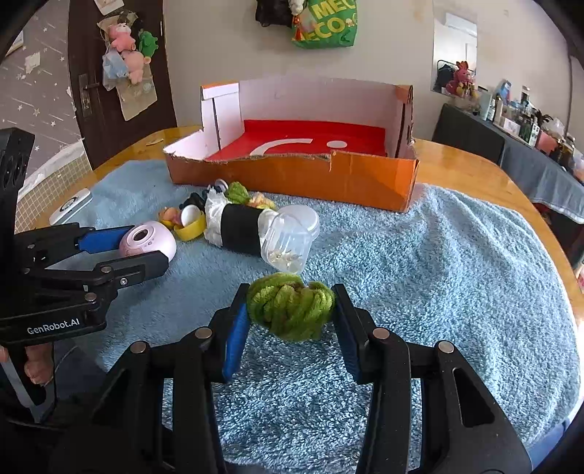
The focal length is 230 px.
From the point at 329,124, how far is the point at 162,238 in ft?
1.035

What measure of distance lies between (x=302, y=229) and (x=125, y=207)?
230 millimetres

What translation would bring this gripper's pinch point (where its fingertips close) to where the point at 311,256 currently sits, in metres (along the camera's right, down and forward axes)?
(0.014, -0.020, 0.029)

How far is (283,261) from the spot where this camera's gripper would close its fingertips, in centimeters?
2.2

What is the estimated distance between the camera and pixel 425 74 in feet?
2.807

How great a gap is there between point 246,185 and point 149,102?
60.16 inches

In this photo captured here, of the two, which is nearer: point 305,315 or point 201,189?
point 305,315

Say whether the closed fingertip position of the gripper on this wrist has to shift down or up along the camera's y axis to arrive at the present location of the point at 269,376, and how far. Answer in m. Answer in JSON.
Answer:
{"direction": "down", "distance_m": 0.035}

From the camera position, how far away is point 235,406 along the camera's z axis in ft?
0.273

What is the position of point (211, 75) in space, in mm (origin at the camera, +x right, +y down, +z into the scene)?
(-526, -1057, 1173)

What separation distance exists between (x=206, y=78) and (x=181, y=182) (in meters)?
1.433

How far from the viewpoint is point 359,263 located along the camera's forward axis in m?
0.151

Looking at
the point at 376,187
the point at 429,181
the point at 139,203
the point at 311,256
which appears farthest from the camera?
the point at 429,181

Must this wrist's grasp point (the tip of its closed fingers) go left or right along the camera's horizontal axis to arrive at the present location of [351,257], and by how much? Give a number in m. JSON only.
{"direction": "right", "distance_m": 0.043}

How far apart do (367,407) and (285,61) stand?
57.02 inches

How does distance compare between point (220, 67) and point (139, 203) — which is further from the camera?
point (220, 67)

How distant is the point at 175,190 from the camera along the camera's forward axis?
0.807ft

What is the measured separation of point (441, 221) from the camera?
17.9cm

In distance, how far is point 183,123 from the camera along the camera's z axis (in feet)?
4.805

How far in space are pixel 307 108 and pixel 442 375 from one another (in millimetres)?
390

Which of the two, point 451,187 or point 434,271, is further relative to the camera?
point 451,187

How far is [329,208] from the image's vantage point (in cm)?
20.0

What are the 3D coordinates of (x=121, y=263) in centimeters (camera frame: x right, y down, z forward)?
(-11.0, 2.0, 11.6)

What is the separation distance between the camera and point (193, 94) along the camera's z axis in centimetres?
128.8

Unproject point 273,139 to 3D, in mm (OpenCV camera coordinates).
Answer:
(-29, -157, 357)

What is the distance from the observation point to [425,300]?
0.397 ft

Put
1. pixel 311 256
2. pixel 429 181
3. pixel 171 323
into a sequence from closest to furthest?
pixel 171 323
pixel 311 256
pixel 429 181
